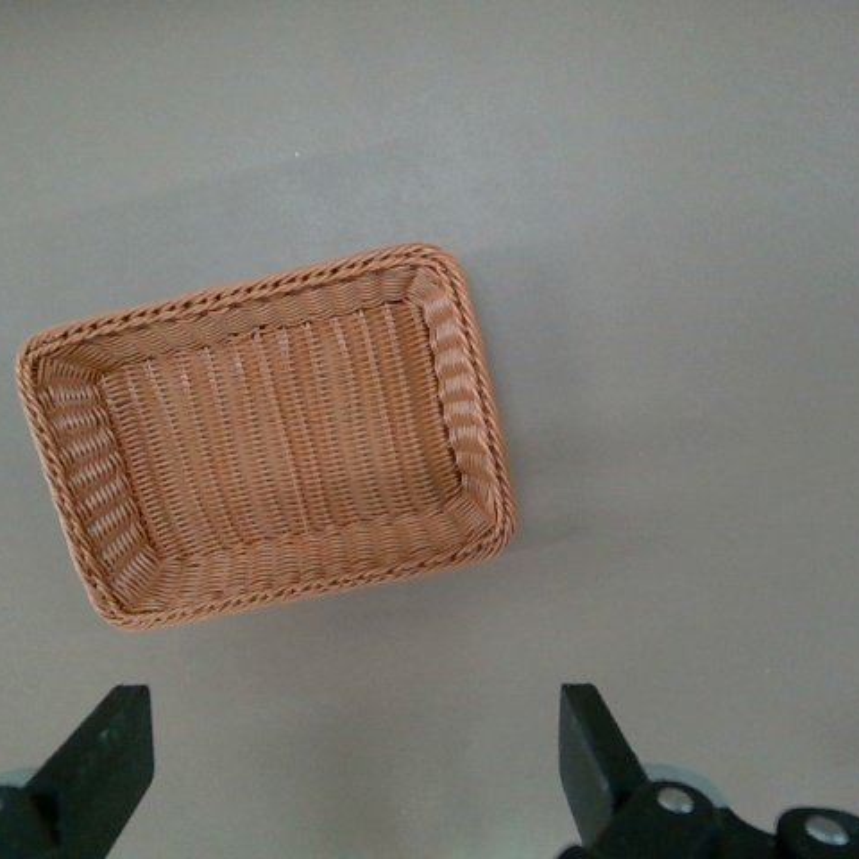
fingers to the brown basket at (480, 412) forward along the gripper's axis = 36.2 cm
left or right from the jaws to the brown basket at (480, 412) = right
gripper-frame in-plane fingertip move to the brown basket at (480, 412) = right by 6.9 cm, up by 4.9 cm
